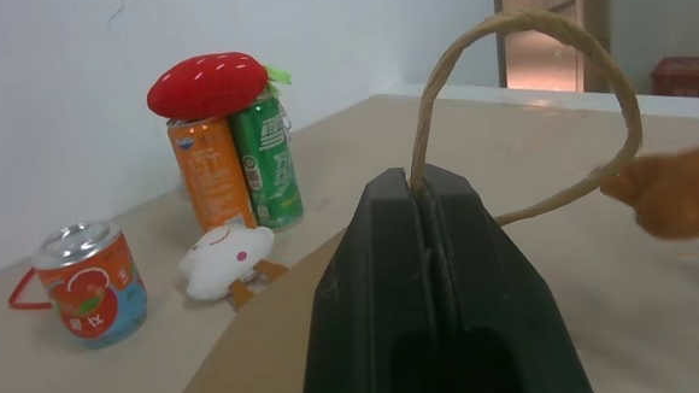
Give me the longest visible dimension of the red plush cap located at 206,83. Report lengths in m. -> Roughly 0.113 m
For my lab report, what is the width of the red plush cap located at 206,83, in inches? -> Roughly 2.3 in
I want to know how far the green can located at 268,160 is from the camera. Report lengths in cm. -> Roughly 49.7 cm
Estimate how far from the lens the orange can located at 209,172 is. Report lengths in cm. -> Roughly 46.5 cm
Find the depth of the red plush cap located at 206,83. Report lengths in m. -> Roughly 0.443 m
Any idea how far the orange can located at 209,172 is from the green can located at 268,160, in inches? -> Roughly 2.4 in
